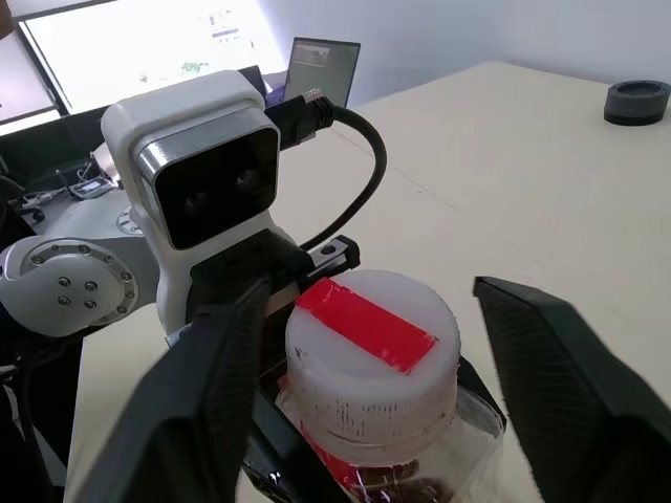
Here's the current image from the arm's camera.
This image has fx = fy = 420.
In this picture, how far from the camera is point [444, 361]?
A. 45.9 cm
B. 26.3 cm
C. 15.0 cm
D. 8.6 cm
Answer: D
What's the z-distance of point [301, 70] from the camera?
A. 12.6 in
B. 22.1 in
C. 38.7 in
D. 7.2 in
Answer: C
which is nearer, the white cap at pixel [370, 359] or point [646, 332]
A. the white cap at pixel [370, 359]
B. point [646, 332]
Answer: A
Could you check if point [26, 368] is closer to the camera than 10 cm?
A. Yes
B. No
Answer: B
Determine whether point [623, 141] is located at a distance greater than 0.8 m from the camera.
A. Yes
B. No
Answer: B
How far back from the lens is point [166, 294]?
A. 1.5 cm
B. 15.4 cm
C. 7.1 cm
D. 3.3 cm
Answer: B
